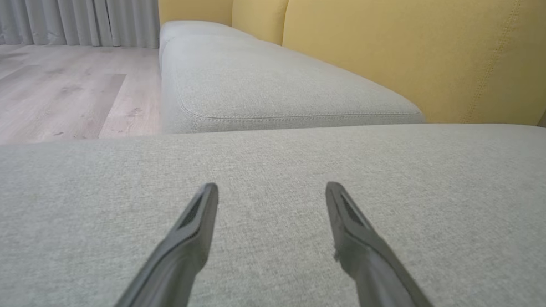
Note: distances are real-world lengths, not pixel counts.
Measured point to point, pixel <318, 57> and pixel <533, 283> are 1145 millimetres apart.
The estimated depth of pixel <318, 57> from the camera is 1170 millimetres.
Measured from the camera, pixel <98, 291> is 107 millimetres away.
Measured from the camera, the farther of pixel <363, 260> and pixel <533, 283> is pixel <533, 283>.
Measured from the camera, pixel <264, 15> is 1723 millimetres away.
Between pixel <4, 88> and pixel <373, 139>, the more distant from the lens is pixel <4, 88>.
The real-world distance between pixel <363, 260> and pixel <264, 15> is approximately 1876 millimetres.
